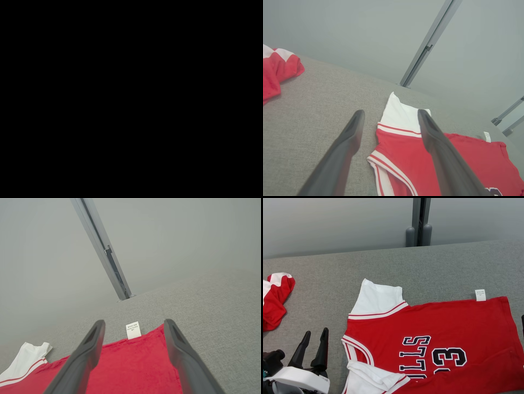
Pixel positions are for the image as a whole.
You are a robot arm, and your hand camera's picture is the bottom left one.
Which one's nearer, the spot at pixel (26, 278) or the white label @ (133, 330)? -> The white label @ (133, 330).
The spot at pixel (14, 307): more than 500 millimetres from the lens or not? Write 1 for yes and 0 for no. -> 1
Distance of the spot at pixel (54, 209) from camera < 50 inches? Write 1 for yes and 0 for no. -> 1
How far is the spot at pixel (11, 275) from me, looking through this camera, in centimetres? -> Around 69.1 centimetres.
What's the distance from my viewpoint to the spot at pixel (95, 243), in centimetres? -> Around 65.1 centimetres.
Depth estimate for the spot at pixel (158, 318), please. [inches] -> Around 11.8 inches.
